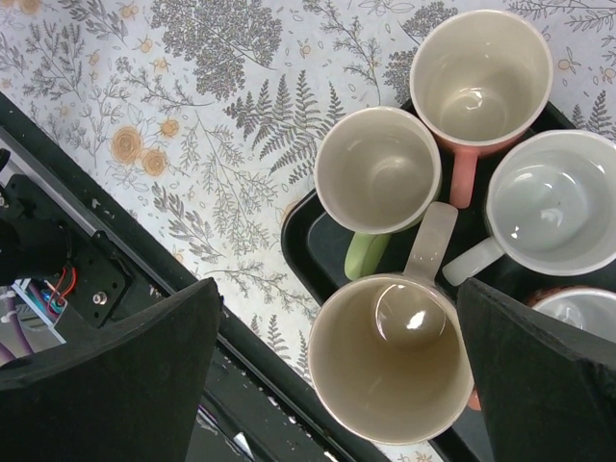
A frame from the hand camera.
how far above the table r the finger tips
0.219 m.
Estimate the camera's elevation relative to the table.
0.362 m.
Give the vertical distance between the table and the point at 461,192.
0.088 m.
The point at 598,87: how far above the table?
0.000 m.
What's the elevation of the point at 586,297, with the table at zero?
0.101 m.
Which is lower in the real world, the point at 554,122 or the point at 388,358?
The point at 554,122.
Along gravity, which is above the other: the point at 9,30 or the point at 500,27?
The point at 500,27.
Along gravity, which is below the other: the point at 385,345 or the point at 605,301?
The point at 385,345.
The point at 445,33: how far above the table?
0.100 m.
